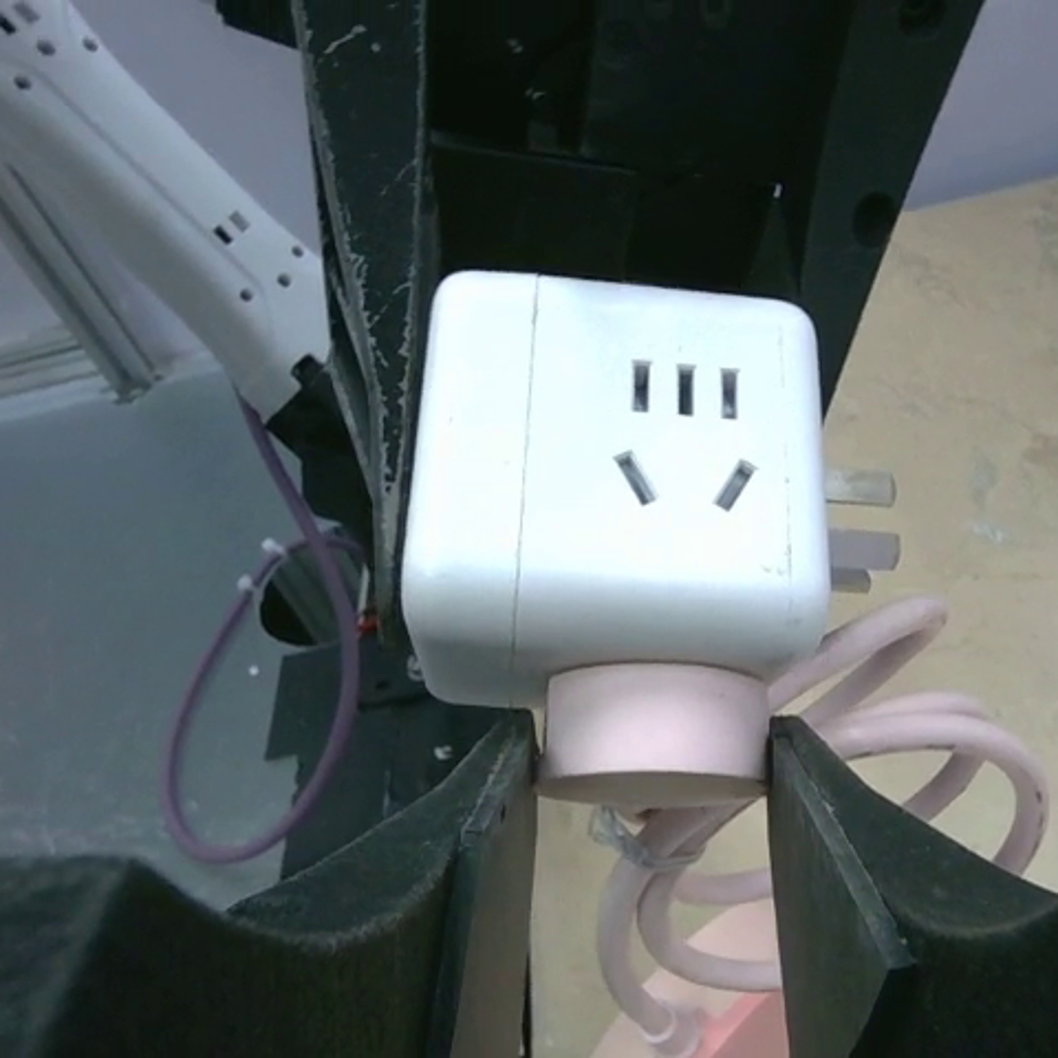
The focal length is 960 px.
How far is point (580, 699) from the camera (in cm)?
13.1
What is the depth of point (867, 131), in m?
0.160
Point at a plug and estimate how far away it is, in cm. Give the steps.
Pixel: (613, 534)
Edge pixels: (409, 522), (827, 566)
Size in the image = √((827 − 409)² + (566 − 522)²) = 420 px
True size ≈ 5.6 cm
Distance = focal length × true size ÷ size in the image = 960 × 5.6 ÷ 420 = 12.8 cm
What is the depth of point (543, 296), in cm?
13.9
